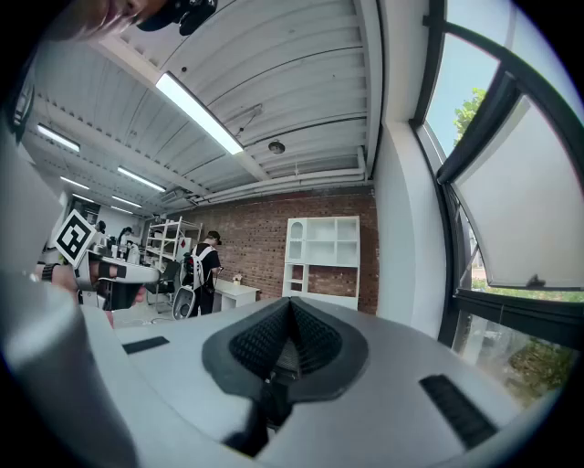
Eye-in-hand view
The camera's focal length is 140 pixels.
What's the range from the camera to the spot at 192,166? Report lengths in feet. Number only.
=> 7.4
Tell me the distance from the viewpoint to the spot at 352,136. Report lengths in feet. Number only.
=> 5.0
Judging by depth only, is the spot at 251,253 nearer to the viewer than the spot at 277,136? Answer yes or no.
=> no
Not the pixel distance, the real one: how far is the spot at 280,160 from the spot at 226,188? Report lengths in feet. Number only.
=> 5.9
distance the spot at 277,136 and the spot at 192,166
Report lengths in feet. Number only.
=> 6.3
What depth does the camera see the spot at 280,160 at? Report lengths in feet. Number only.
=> 7.1
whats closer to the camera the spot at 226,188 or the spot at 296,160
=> spot at 296,160
